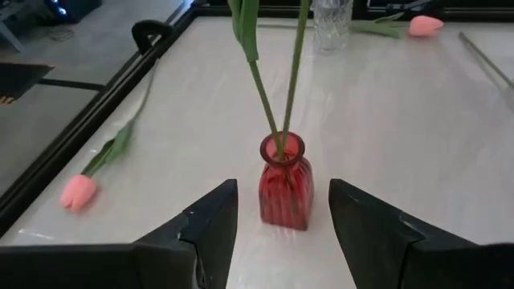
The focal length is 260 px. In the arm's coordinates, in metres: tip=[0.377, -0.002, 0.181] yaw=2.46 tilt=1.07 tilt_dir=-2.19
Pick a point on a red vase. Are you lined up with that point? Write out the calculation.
Red vase: pixel (285, 182)
Spot straight below the gripper: below the image
Error right in the image ~ 0.001 m
Error up in the image ~ 0.075 m
Image right, in the arm's axes = (cos(yaw), sin(yaw)) = (cos(2.46), sin(2.46)) = (-0.777, 0.630)
Image up, in the arm's axes = (-sin(yaw), cos(yaw)) = (-0.630, -0.777)
Move = error right * image right + error up * image up = 0.001 * (-0.777, 0.630) + 0.075 * (-0.630, -0.777) = (-0.048, -0.058) m
Target = tip + move = (0.377, -0.002) + (-0.048, -0.058) = (0.329, -0.060) m
Length of the move = sqrt((-0.048)**2 + (-0.058)**2) = 0.075 m
Lined up (within 0.02 m)? 0.075 >= 0.02, so no
